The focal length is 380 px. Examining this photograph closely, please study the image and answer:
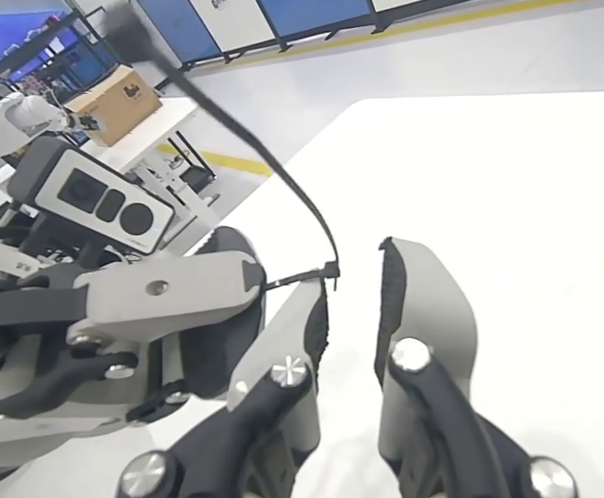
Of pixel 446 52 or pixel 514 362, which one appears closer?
pixel 514 362

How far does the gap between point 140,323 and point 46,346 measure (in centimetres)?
3.2

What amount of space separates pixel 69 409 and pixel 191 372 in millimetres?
42

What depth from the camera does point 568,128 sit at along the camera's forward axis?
1.214ft

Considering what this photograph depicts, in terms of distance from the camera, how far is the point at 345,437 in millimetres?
287

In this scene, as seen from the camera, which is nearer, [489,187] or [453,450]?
[453,450]

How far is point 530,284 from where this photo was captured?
27.8 centimetres

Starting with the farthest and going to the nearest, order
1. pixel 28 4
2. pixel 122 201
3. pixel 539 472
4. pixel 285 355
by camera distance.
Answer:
1. pixel 28 4
2. pixel 122 201
3. pixel 285 355
4. pixel 539 472

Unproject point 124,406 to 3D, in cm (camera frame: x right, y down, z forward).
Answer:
(-6.1, 5.7, 14.7)

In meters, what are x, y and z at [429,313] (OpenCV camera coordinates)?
(0.033, 0.017, 0.091)

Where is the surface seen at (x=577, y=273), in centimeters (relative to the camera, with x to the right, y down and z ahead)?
(21.6, 2.0, 26.0)

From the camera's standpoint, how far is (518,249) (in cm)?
30.7

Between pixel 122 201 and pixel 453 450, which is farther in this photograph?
pixel 122 201

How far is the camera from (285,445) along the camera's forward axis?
0.263 ft

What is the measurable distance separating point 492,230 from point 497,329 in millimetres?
110

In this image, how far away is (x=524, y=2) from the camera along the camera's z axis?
6.781ft

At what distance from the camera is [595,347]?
0.220 m

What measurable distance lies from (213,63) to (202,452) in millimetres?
5498

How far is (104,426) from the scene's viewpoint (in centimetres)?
15.8

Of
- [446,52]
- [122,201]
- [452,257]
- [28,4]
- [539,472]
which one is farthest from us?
[28,4]

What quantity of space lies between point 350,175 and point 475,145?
0.179m

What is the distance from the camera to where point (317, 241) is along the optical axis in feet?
1.570

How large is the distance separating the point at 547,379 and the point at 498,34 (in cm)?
239.5
